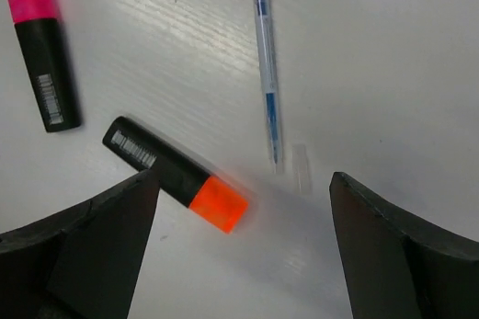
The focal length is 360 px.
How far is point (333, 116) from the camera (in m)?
0.235
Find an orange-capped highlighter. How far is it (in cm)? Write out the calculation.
Pixel: (202, 191)
Edge pixels: (109, 130), (239, 217)
Span in pixels = sqrt((239 - 109)^2 + (217 - 130)^2) = 156 px
True span ≈ 10.3 cm
Depth = focal length * true span / span in pixels = 360 * 10.3 / 156 = 23.8 cm
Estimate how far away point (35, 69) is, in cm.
23.2
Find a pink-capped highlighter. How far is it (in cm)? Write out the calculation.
Pixel: (34, 14)
Edge pixels: (22, 54), (63, 43)
Span in pixels = sqrt((63 - 22)^2 + (54 - 43)^2) = 42 px
True span ≈ 2.6 cm
Depth = focal length * true span / span in pixels = 360 * 2.6 / 42 = 22.3 cm
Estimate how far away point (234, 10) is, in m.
0.232
